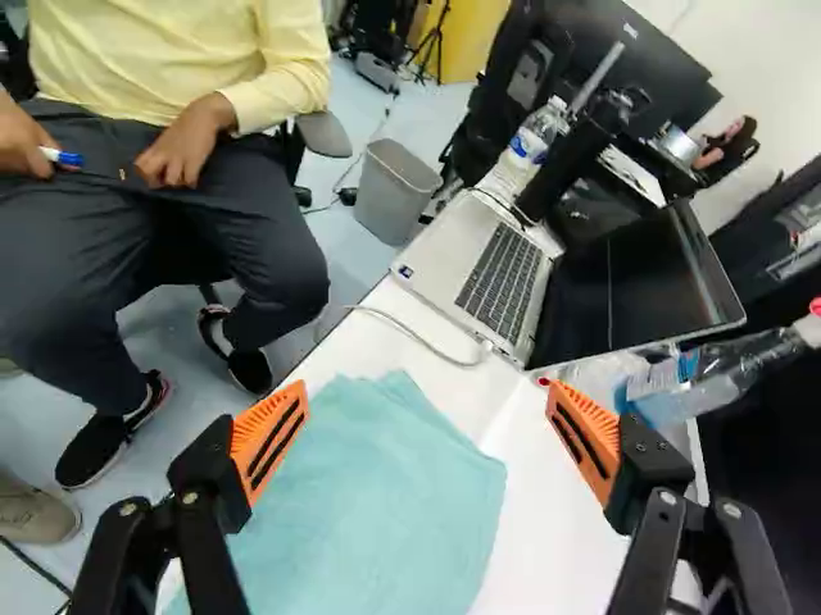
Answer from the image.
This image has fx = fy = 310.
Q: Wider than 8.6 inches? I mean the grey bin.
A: yes
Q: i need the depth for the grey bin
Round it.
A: Along the camera's viewing axis, the grey bin is 52 inches out.
